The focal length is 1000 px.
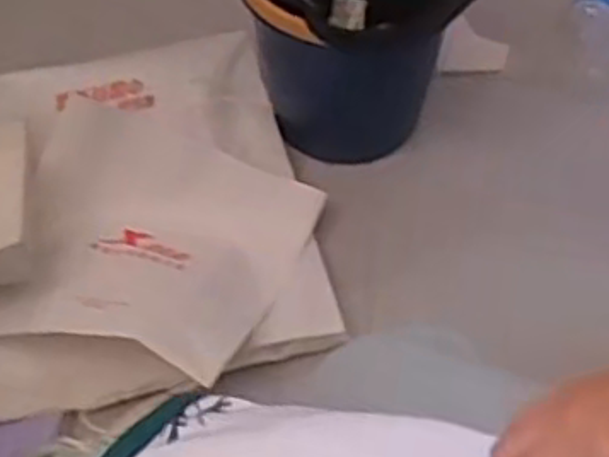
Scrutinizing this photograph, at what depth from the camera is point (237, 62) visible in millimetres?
1315

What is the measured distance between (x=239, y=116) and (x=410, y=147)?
0.743ft

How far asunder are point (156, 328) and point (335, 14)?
0.53 meters

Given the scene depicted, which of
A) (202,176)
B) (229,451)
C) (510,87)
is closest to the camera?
(229,451)

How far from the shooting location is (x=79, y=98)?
121.2 cm

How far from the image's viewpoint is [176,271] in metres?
1.14

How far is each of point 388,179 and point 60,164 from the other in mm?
420

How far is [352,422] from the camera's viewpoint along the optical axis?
0.48 m

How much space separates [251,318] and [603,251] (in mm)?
628

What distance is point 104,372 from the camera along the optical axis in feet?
3.69

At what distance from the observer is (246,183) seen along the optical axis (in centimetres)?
122.4

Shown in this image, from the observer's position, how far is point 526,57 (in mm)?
1400

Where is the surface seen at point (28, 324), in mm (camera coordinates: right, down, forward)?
(-288, 101, 1078)

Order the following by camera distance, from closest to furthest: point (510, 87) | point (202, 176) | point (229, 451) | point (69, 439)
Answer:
point (229, 451), point (69, 439), point (202, 176), point (510, 87)

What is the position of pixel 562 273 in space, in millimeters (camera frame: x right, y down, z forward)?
(387, 68, 1485)

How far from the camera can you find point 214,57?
131.6cm

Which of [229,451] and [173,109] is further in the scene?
[173,109]

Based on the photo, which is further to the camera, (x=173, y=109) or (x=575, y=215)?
(x=575, y=215)

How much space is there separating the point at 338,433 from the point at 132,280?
0.67 m

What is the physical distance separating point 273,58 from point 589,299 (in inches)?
24.94

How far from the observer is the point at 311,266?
1197 mm

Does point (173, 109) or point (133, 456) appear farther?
point (173, 109)

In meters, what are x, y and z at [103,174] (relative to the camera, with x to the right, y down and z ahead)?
(-0.235, -0.063, 1.201)
